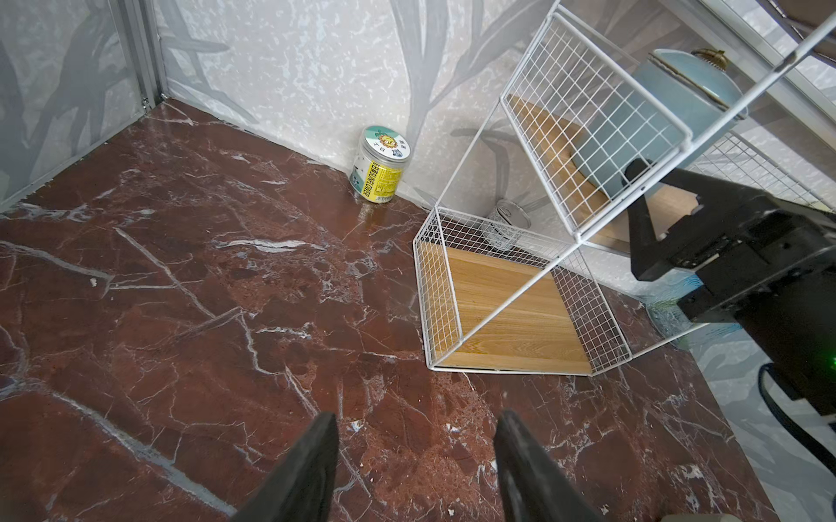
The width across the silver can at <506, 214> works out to 67 mm.
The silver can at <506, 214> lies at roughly 540 mm from the camera.
